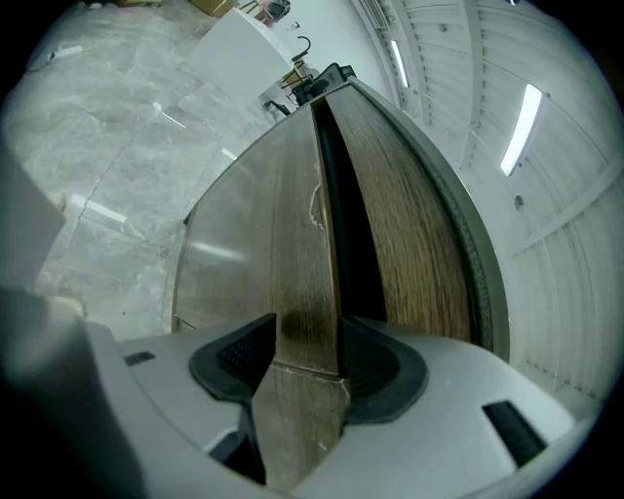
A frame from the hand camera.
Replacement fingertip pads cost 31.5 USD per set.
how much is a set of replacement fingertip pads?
A set costs 31.5 USD.
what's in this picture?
A fisheye view of a gripper with two black fingertips at a brown wood-grain piece of furniture with a dark gap in it, in a room with a shiny grey floor and ceiling strip lights.
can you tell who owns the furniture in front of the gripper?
No, the photo doesn't show who owns it.
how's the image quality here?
Strong fisheye distortion, dark corners, slightly soft
Which is the more distant of the point @ (302, 244) and point (246, 173)?
Point (246, 173).
